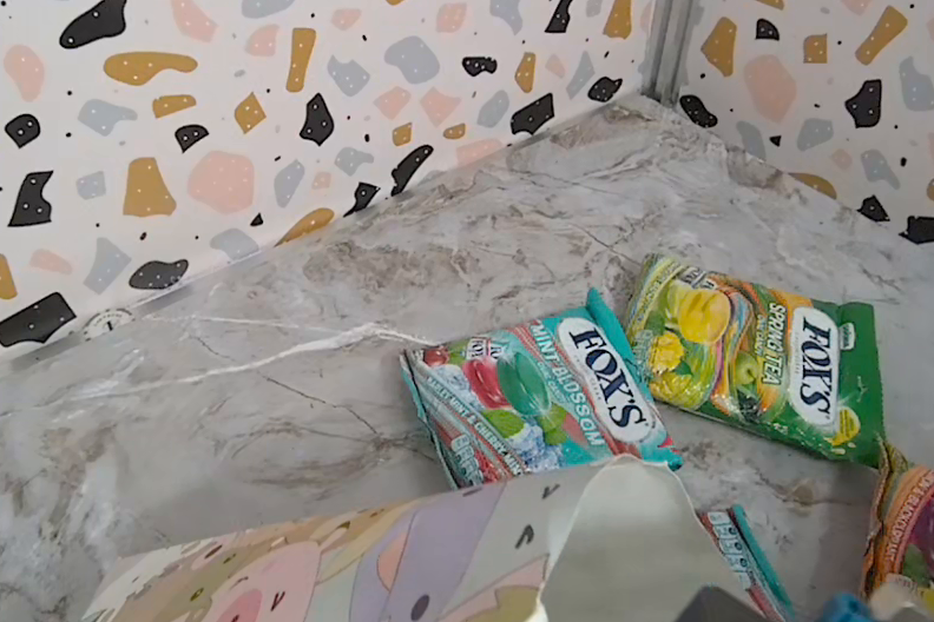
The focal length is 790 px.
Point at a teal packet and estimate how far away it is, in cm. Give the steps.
Location: (533, 397)
Endpoints: (434, 444), (639, 377)
Apparent size = √((639 − 434)² + (444 − 377)²) = 216 px
Real size ≈ 14.2 cm
Distance from the camera = focal length × real size / apparent size = 790 × 14.2 / 216 = 51.9 cm
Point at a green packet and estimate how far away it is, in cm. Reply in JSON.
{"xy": [745, 353], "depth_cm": 51.7}
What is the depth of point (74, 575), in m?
0.456
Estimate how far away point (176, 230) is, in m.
0.640
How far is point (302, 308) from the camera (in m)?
0.611
